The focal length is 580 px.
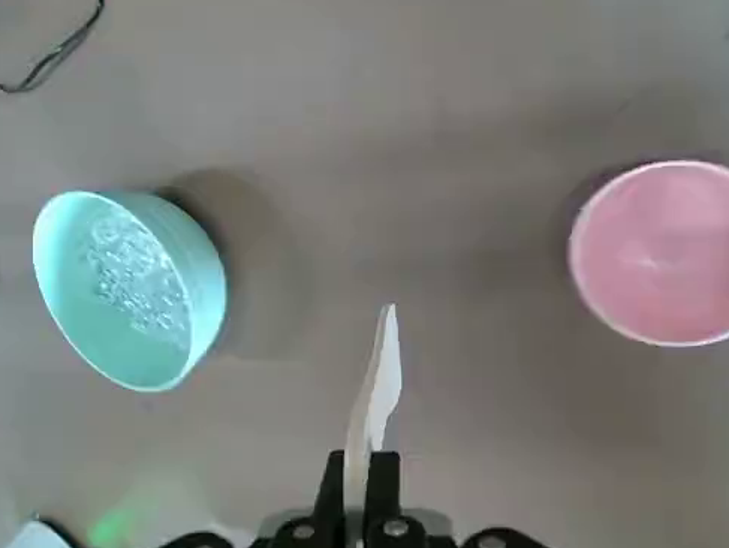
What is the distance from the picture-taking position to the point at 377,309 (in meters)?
0.528

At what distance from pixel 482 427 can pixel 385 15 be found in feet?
1.170

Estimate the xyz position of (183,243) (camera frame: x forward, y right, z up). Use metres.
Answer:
(0.510, -0.156, 0.027)

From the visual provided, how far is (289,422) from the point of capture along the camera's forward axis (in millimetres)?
642

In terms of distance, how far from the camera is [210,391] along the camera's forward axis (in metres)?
0.687

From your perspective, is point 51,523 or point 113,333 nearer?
point 113,333

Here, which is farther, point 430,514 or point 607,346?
point 430,514

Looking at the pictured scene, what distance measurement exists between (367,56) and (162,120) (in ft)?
0.761

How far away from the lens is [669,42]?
1.139 ft

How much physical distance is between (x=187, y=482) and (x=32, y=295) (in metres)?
0.319

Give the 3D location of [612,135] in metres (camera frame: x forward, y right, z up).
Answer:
(0.382, 0.168, 0.094)

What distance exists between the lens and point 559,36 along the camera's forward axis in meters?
0.376

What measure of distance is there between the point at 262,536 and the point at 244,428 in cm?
16.7

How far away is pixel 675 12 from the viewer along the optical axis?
340 mm

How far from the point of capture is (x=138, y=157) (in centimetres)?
60.0

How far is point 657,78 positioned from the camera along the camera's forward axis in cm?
35.7

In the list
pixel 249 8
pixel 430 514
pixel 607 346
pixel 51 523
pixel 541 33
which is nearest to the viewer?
pixel 541 33

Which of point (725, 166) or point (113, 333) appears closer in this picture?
point (725, 166)

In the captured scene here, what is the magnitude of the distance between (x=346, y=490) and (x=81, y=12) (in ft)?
1.933

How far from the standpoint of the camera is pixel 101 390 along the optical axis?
792 millimetres

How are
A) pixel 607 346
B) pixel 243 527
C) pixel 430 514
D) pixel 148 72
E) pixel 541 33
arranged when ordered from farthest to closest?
pixel 243 527
pixel 430 514
pixel 148 72
pixel 607 346
pixel 541 33

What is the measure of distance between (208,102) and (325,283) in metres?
0.196

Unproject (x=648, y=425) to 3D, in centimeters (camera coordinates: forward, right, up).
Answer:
(44.6, 22.6, -12.1)
